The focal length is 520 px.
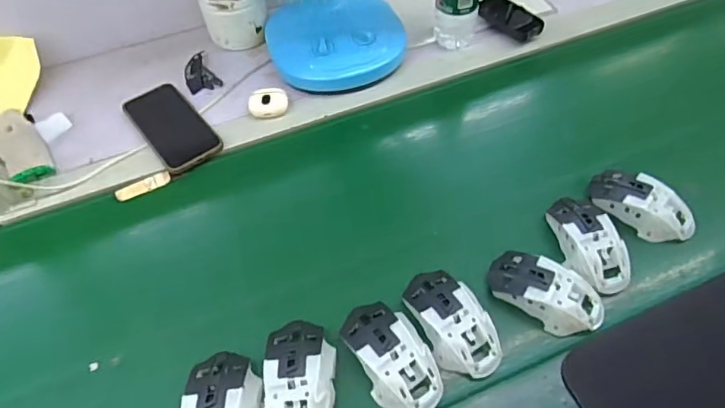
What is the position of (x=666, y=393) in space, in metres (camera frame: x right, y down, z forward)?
(0.341, 0.212, 0.575)

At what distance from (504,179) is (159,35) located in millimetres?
587

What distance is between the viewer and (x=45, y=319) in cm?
72.6

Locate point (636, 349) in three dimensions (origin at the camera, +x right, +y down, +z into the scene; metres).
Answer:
(0.325, 0.172, 0.607)

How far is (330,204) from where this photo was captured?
0.777 meters

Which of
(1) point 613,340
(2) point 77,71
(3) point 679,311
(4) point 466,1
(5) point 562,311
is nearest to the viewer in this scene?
(5) point 562,311

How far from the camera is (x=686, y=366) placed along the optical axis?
1.814 feet

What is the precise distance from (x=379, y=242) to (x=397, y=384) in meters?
0.298

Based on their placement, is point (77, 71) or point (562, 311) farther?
point (77, 71)

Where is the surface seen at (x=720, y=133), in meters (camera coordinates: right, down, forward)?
(0.802, -0.157, 1.124)

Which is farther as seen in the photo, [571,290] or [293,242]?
[293,242]

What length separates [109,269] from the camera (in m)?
0.751

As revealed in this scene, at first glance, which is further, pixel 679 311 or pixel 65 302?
pixel 65 302

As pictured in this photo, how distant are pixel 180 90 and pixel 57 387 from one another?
0.440m

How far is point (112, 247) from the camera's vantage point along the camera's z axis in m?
0.750

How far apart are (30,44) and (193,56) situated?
0.227 meters

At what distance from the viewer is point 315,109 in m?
0.715

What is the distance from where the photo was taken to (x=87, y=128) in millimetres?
732

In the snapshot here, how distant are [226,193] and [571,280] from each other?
0.504m

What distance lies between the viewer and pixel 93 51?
2.679ft

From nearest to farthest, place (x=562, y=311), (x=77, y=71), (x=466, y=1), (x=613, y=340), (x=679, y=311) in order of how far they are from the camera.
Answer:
1. (x=562, y=311)
2. (x=679, y=311)
3. (x=613, y=340)
4. (x=466, y=1)
5. (x=77, y=71)

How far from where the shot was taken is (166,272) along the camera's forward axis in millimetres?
771

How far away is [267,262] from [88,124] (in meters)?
0.314
